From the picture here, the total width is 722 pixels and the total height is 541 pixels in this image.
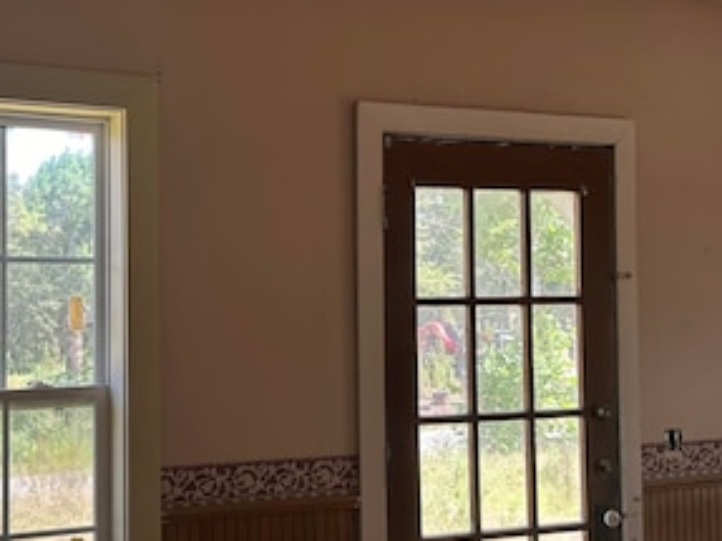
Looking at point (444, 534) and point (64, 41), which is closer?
point (64, 41)

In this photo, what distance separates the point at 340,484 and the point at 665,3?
207 centimetres

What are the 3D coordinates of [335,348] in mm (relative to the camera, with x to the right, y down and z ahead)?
(-80, 236, 3153)

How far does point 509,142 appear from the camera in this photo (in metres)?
3.48

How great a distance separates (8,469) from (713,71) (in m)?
2.82

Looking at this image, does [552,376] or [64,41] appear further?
[552,376]

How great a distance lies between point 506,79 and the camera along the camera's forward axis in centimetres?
352

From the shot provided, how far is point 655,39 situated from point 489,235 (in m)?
1.00

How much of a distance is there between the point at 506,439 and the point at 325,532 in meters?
0.72

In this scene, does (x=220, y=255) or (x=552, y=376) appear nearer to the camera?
(x=220, y=255)

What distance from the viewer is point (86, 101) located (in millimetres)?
2767

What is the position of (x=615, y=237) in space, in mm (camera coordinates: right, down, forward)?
(847, -109, 3679)

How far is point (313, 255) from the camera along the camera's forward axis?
313cm

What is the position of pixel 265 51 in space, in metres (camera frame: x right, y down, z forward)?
(-0.29, -0.65, 3.09)

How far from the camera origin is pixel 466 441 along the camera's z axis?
3405 mm

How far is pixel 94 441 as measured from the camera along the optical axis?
9.27ft

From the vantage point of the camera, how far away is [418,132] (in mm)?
3307

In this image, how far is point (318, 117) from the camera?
10.4 ft

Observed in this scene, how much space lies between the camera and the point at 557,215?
3.59 meters

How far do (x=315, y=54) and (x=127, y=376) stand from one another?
44.5 inches

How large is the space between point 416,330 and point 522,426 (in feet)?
1.67
